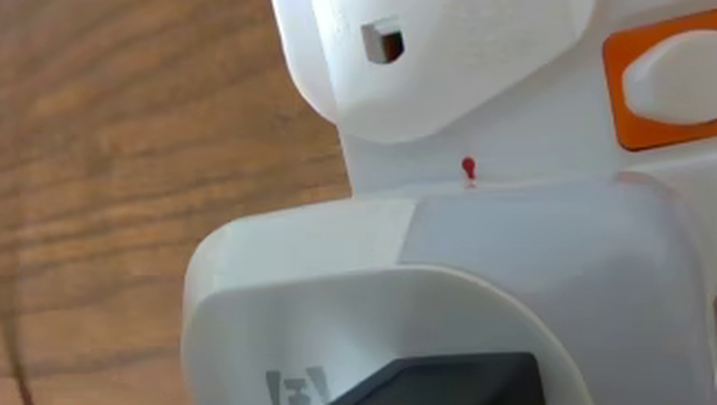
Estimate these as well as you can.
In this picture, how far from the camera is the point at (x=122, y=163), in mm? 173
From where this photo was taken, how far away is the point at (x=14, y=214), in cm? 19.5
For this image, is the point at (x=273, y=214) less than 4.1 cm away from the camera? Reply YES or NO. NO.
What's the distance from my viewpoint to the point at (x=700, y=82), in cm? 8.6
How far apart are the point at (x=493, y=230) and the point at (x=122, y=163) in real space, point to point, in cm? 12.2
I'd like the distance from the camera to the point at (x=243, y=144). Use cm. 15.4
